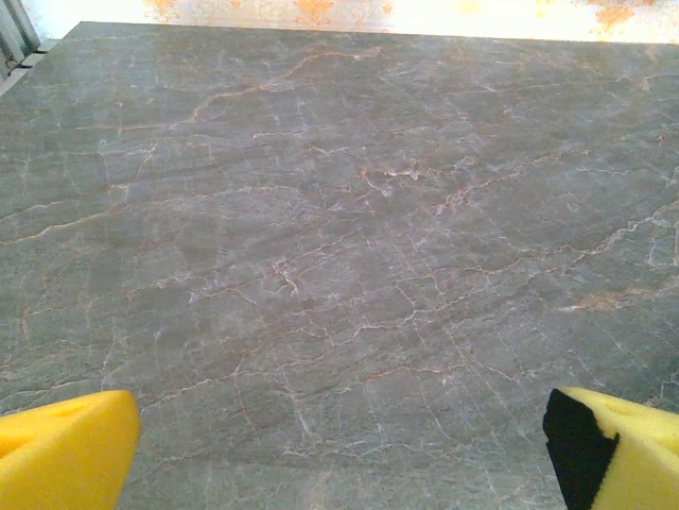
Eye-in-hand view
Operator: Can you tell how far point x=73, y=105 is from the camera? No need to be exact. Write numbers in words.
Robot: three hundred two millimetres
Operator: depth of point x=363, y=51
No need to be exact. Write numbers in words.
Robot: three hundred seventy-four millimetres
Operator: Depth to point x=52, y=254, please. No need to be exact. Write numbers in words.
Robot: two hundred eleven millimetres
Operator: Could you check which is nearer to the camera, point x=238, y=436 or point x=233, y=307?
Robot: point x=238, y=436
